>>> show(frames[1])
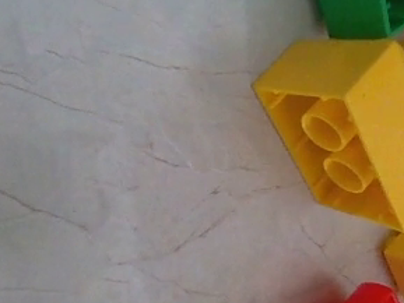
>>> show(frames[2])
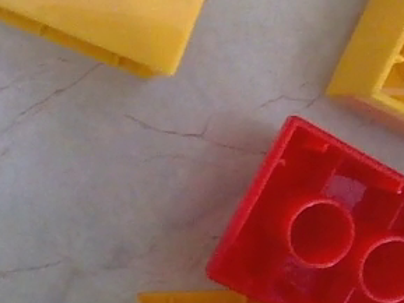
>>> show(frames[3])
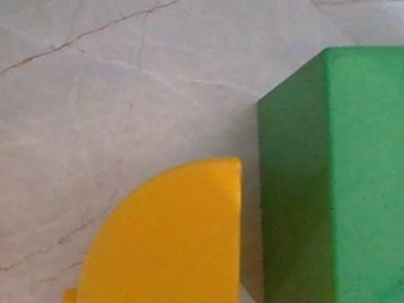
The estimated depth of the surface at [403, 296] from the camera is 2.7 inches.
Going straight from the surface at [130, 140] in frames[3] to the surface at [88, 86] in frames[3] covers 0.5 inches.
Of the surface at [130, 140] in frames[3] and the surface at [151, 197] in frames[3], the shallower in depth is the surface at [151, 197] in frames[3].
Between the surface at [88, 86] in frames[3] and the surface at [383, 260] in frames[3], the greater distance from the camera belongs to the surface at [88, 86] in frames[3].
